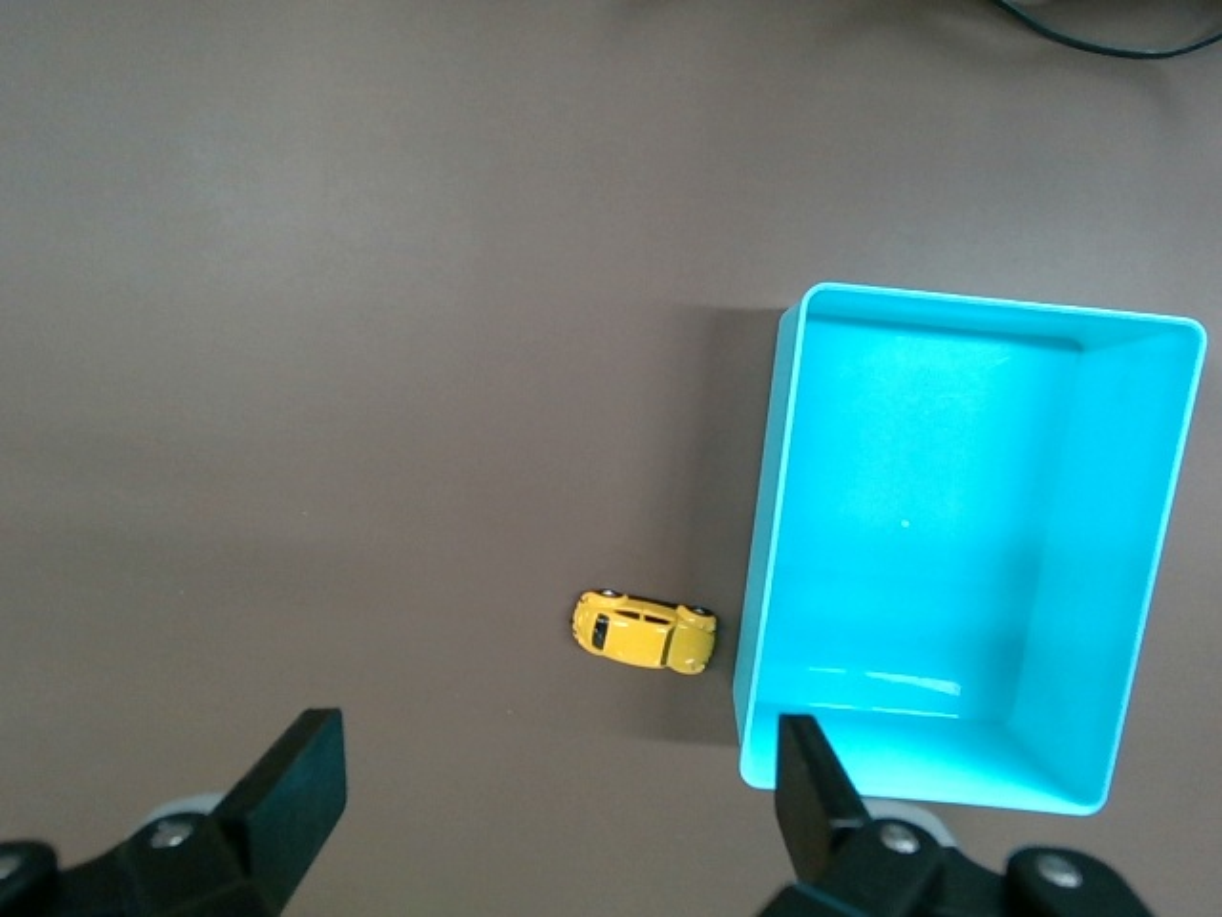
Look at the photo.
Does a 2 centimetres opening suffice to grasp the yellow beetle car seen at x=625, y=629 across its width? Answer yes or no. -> no
